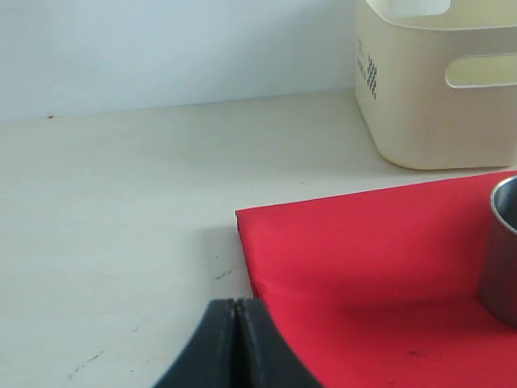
Is the part of the red cloth @ (365, 277) lost if only the left half of the frame is kept? Yes
Which border of the image, right or left, is farther from the cup? Left
If you had to point to where the cup isn't, would you point left or right of centre? Left
